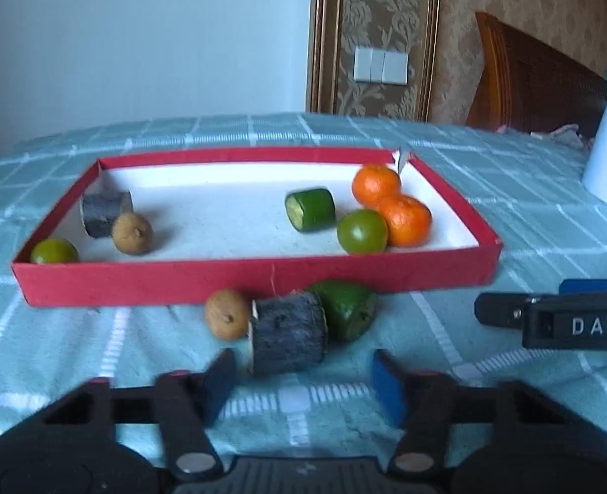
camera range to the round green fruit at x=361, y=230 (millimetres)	244
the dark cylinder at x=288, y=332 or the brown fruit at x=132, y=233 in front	dark cylinder
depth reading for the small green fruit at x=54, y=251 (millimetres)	190
